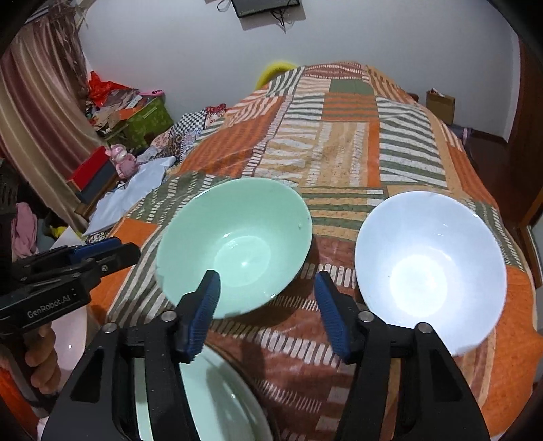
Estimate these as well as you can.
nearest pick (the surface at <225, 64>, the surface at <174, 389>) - The surface at <174, 389>.
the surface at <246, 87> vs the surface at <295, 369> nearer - The surface at <295, 369>.
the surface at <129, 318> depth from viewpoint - 19.3 centimetres.
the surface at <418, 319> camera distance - 12.7 centimetres.
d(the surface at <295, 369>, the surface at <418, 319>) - 10.9 centimetres.
